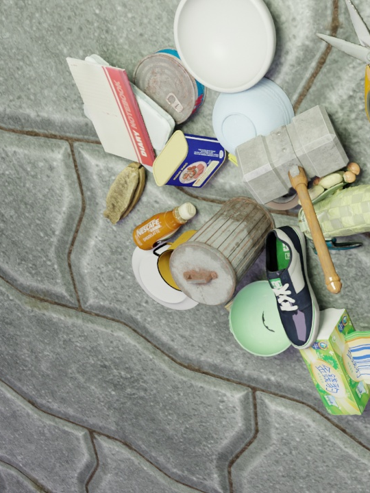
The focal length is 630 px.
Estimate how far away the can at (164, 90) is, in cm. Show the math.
Opposite edges: (141, 59), (195, 112)
Actual size ≈ 13.5 cm
Size in pixels = √((195 - 141)² + (112 - 59)²) = 76 px
Distance from the camera = focal length · actual size / size in pixels = 630 · 13.5 / 76 = 111.9 cm
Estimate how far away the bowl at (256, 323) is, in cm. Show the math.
Opposite edges: (248, 284), (273, 356)
Actual size ≈ 15.5 cm
Size in pixels = √((273 - 248)² + (356 - 284)²) = 76 px
Distance from the camera = focal length · actual size / size in pixels = 630 · 15.5 / 76 = 128.5 cm
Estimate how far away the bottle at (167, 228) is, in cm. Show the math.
Opposite edges: (134, 243), (194, 205)
Actual size ≈ 14.6 cm
Size in pixels = √((194 - 134)² + (243 - 205)²) = 71 px
Distance from the camera = focal length · actual size / size in pixels = 630 · 14.6 / 71 = 129.5 cm
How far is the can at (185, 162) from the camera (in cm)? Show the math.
Opposite edges: (155, 158), (225, 158)
Actual size ≈ 12.9 cm
Size in pixels = 225 - 155 = 70 px
Distance from the camera = focal length · actual size / size in pixels = 630 · 12.9 / 70 = 116.1 cm
